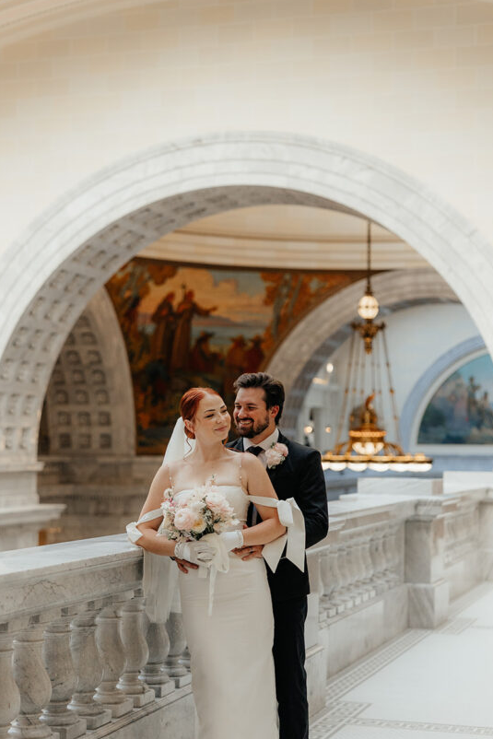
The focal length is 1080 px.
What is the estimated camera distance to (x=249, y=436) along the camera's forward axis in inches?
149

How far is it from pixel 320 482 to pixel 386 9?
9.24 metres

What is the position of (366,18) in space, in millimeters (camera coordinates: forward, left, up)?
(11903, -1300, 3804)

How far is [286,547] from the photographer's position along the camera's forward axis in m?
3.59

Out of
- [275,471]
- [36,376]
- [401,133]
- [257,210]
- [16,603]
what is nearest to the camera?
[16,603]

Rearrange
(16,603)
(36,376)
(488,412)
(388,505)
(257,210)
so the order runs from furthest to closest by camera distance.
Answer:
1. (488,412)
2. (257,210)
3. (36,376)
4. (388,505)
5. (16,603)

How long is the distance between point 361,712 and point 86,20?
10009 mm

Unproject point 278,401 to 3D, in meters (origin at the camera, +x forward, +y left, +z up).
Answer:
(3.79, -0.11, -0.11)

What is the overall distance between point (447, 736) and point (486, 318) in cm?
726

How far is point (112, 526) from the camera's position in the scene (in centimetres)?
1952

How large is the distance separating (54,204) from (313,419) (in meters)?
15.1

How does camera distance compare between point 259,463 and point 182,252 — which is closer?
point 259,463

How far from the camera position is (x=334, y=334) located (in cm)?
2144

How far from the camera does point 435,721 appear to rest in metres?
4.89

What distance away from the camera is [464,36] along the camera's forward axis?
38.0 feet

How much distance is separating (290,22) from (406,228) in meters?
2.70

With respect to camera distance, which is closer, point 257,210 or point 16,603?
point 16,603

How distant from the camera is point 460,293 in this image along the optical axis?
1144 centimetres

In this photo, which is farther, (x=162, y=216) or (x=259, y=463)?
(x=162, y=216)

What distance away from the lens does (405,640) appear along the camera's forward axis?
702 cm

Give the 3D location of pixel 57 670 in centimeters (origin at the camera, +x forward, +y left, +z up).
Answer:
(344, 61, -97)

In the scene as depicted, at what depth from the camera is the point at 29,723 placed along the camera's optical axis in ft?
10.7

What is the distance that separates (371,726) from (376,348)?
22282mm
